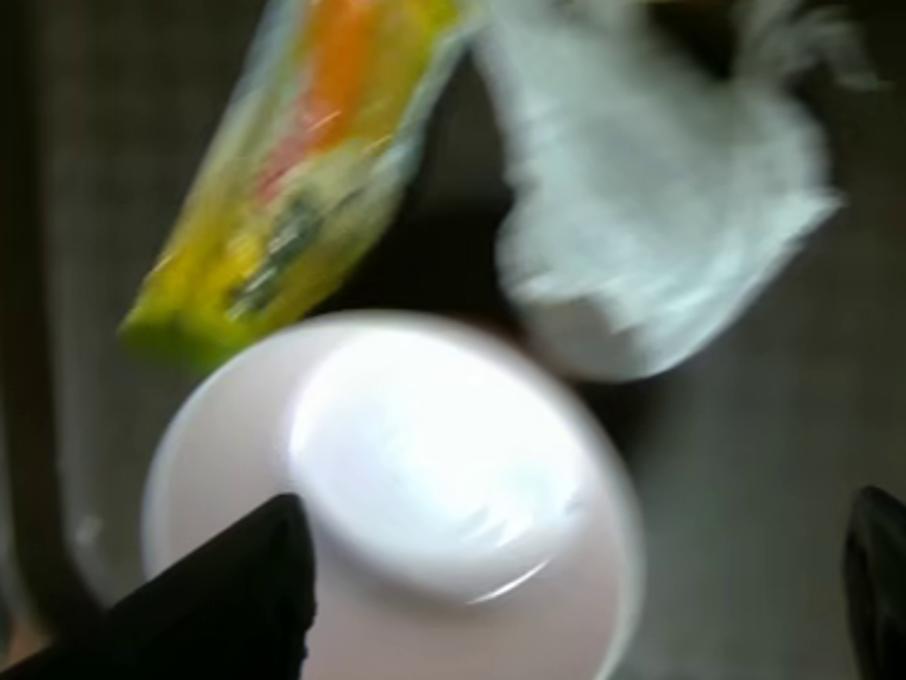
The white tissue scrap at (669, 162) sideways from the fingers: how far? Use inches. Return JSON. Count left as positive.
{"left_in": -0.9}
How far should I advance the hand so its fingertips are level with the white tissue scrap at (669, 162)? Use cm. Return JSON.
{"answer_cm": 9.8}
